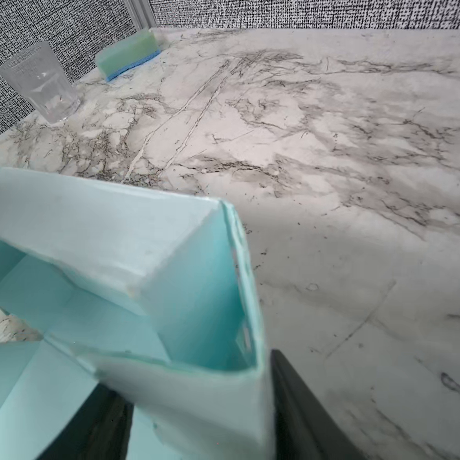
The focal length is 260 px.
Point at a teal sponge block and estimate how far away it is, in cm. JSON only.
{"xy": [136, 50], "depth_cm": 46.4}
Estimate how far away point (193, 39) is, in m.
0.463
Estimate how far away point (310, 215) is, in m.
0.180
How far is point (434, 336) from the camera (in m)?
0.122
